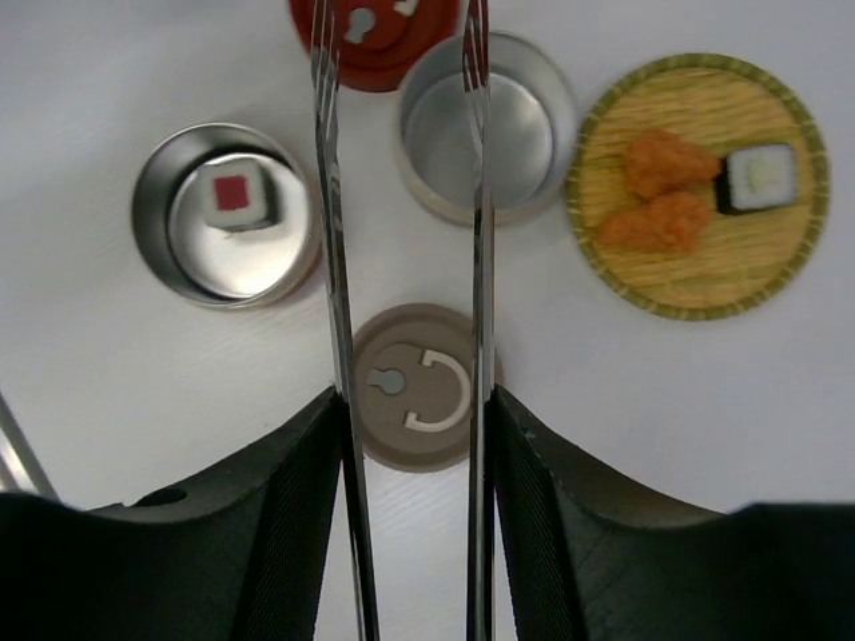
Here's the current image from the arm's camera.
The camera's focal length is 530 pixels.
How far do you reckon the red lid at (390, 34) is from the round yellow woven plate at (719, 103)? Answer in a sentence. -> They're about 228 mm apart.
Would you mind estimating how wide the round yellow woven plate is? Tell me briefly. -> 177 mm wide.
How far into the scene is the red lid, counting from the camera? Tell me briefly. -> About 345 mm.
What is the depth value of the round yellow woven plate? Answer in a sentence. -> I'd say 354 mm.
